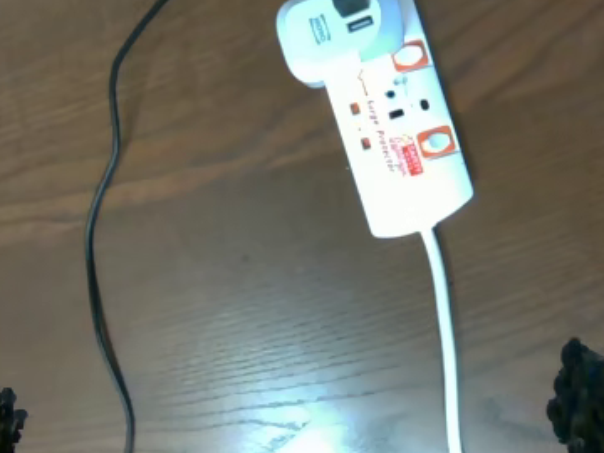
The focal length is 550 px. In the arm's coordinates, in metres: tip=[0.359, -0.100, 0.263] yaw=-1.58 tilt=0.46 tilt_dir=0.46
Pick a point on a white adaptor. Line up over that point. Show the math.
White adaptor: pixel (354, 42)
Where the gripper would land: (353, 257)
Offset right in the picture ~ 0.003 m
Offset up in the picture ~ 0.124 m
Picture right, in the arm's axes = (cos(yaw), sin(yaw)) = (cos(-1.58), sin(-1.58)) = (-0.009, -1.000)
Picture up, in the arm's axes = (-sin(yaw), cos(yaw)) = (1.000, -0.009)
Move = offset right * picture right + offset up * picture up = 0.003 * (-0.009, -1.000) + 0.124 * (1.000, -0.009) = (0.124, -0.004) m
New position = tip + move = (0.359, -0.100) + (0.124, -0.004) = (0.483, -0.104) m
Distance to move = sqrt(0.124**2 + (-0.004)**2) = 0.124 m
Lined up to begin with (within 0.02 m)? 0.124 >= 0.02, so no
